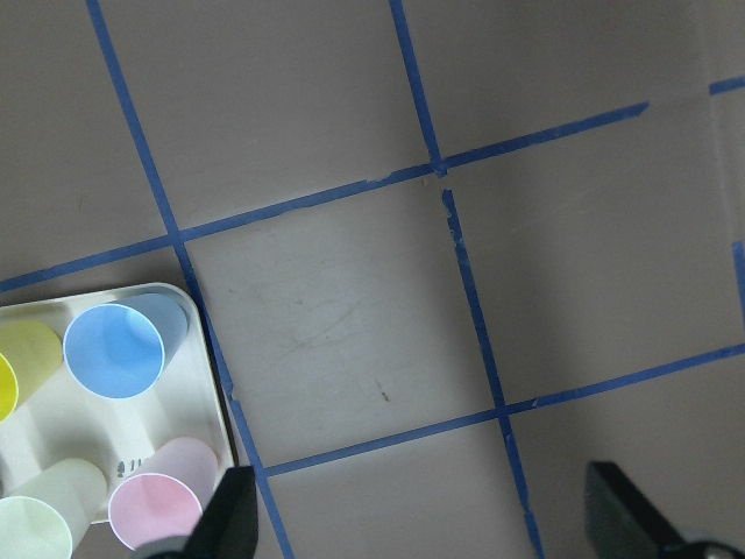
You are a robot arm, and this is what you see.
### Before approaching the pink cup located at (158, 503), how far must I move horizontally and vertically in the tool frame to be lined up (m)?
Shift 0.205 meters left and 0.172 meters down.

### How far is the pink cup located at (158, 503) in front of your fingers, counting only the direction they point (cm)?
30.1 centimeters forward.

